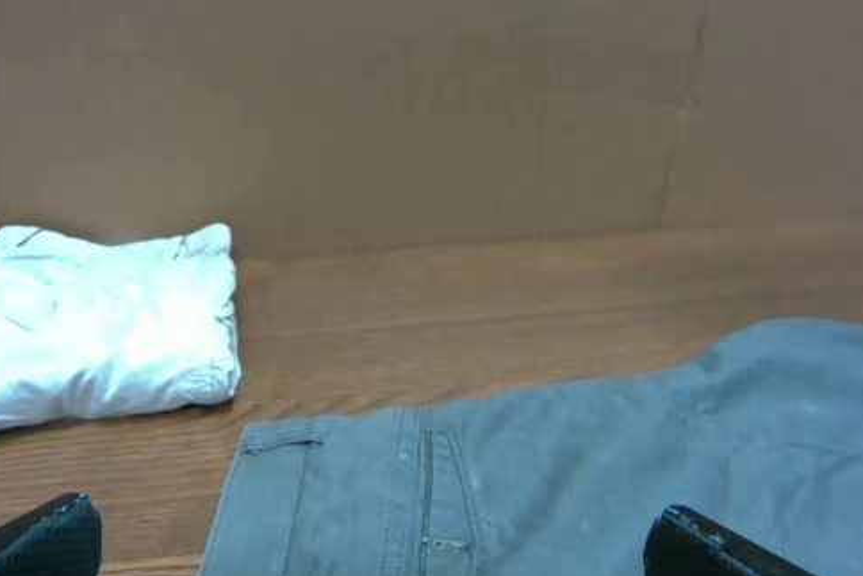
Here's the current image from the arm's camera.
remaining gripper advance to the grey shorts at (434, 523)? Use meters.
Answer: 0.158m
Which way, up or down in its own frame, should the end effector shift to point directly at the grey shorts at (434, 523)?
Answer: Down
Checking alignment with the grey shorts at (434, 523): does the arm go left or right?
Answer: Right
